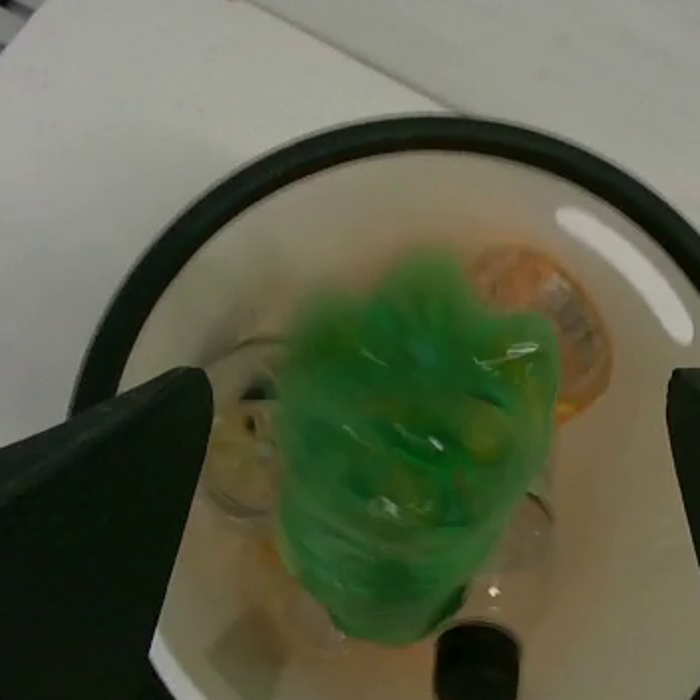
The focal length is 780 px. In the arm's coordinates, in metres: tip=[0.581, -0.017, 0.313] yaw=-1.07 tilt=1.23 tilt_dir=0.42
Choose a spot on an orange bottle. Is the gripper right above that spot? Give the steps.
Orange bottle: at (555, 331)
Spot straight below the gripper: (391, 440)
Offset right in the image ≈ 0.055 m
Offset up in the image ≈ 0.040 m
Image right, in the arm's axes = (cos(yaw), sin(yaw)) = (cos(-1.07), sin(-1.07)) = (0.480, -0.877)
Image up, in the arm's axes = (-sin(yaw), cos(yaw)) = (0.877, 0.480)
Move = offset right × image right + offset up × image up = 0.055 × (0.480, -0.877) + 0.040 × (0.877, 0.480) = (0.061, -0.029) m
Goal = tip + move = (0.581, -0.017) + (0.061, -0.029) = (0.642, -0.046) m
Length of the move = √(0.061² + (-0.029)²) = 0.068 m
Lined up (within 0.02 m)? 0.068 ≥ 0.02, so no
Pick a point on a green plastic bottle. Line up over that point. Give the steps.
Green plastic bottle: at (412, 448)
Spot straight below the gripper: (391, 440)
Offset right in the image ≈ 0.006 m
Offset up in the image ≈ -0.002 m
Image right, in the arm's axes = (cos(yaw), sin(yaw)) = (cos(-1.07), sin(-1.07)) = (0.480, -0.877)
Image up, in the arm's axes = (-sin(yaw), cos(yaw)) = (0.877, 0.480)
Move = offset right × image right + offset up × image up = 0.006 × (0.480, -0.877) + (-0.002) × (0.877, 0.480) = (0.001, -0.006) m
Goal = tip + move = (0.581, -0.017) + (0.001, -0.006) = (0.582, -0.023) m
Length of the move = √(0.001² + (-0.006)²) = 0.006 m
Lined up to begin with (within 0.02 m)? 0.006 < 0.02, so yes
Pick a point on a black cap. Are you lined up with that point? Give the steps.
Black cap: at (478, 671)
Spot straight below the gripper: (391, 440)
Offset right in the image ≈ 0.028 m
Offset up in the image ≈ -0.061 m
Image right, in the arm's axes = (cos(yaw), sin(yaw)) = (cos(-1.07), sin(-1.07)) = (0.480, -0.877)
Image up, in the arm's axes = (-sin(yaw), cos(yaw)) = (0.877, 0.480)
Move = offset right × image right + offset up × image up = 0.028 × (0.480, -0.877) + (-0.061) × (0.877, 0.480) = (-0.040, -0.054) m
Goal = tip + move = (0.581, -0.017) + (-0.040, -0.054) = (0.541, -0.071) m
Length of the move = √((-0.040)² + (-0.054)²) = 0.067 m
Lined up (within 0.02 m)? 0.067 ≥ 0.02, so no
